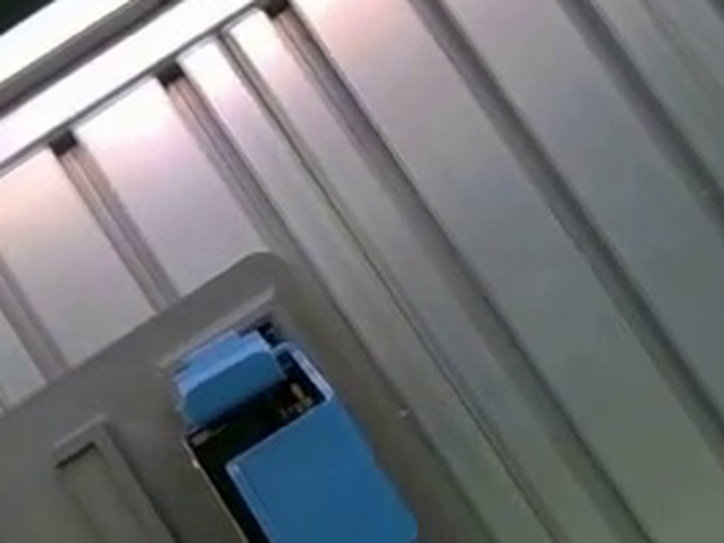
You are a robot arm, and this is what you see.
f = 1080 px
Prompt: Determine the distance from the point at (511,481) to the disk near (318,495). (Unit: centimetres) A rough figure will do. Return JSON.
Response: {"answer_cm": 17}

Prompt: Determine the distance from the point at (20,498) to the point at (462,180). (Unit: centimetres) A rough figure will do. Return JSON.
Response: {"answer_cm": 16}

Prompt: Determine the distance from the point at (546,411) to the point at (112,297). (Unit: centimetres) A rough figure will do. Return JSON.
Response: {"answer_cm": 14}

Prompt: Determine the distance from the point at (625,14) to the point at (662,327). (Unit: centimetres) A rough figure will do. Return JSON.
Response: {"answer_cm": 10}

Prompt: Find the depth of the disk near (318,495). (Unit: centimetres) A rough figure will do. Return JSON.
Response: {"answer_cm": 17}

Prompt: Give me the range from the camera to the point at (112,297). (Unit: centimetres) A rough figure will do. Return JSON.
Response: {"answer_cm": 32}

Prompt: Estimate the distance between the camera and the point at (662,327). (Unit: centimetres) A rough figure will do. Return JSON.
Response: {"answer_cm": 34}

